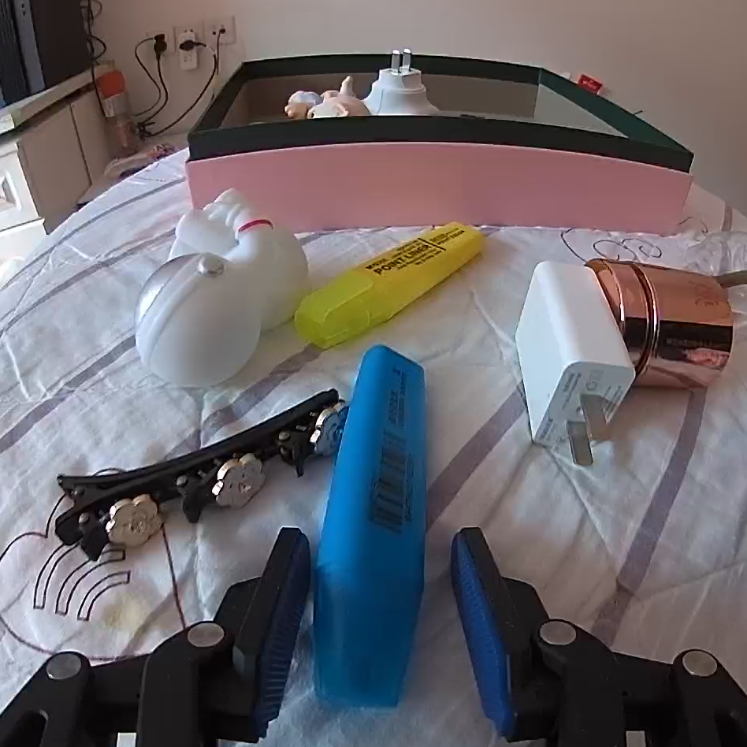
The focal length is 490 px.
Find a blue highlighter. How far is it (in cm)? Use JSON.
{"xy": [370, 558], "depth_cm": 10.2}
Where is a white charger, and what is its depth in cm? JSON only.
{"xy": [572, 351], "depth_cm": 12.4}
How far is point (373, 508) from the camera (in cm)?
11.0
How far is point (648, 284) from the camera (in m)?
0.14
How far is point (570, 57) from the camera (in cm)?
106.4
